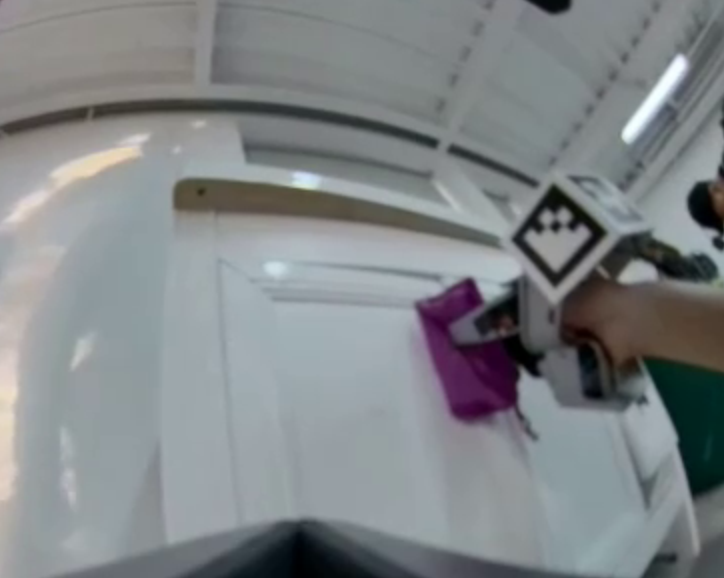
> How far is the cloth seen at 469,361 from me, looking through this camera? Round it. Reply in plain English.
30cm, roughly.
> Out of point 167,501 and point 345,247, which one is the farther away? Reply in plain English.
Point 345,247 is farther.
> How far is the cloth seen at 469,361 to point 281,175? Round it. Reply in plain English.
~31cm
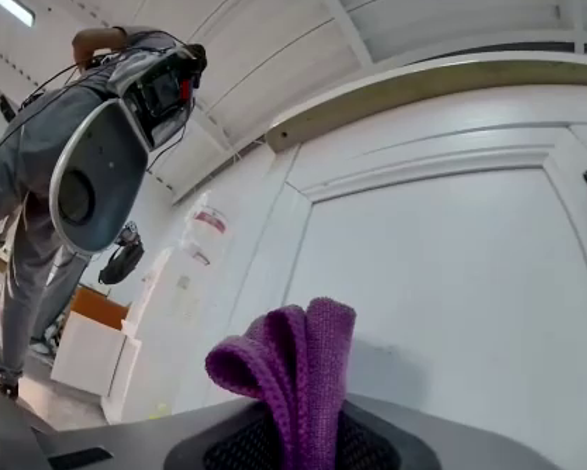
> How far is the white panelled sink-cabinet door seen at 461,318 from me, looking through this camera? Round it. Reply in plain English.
8cm, roughly.
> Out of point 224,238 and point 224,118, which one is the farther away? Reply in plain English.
Point 224,118 is farther.
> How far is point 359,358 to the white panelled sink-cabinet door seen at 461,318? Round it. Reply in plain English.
~6cm
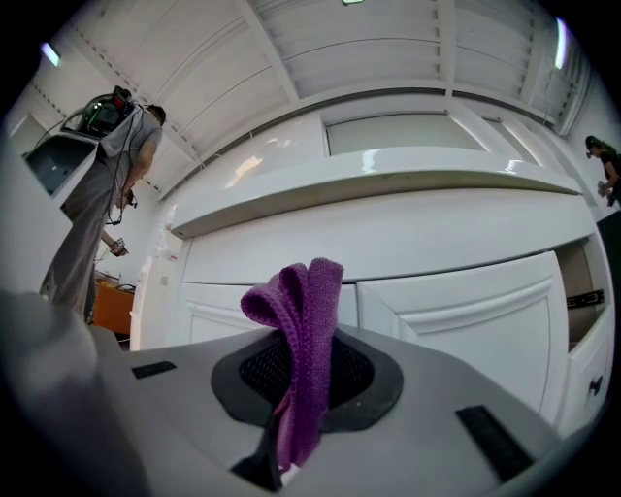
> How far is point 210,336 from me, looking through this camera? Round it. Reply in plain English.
16cm, roughly.
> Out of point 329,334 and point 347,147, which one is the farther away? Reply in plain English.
Point 347,147 is farther.
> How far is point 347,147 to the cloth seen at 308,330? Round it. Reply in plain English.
~151cm
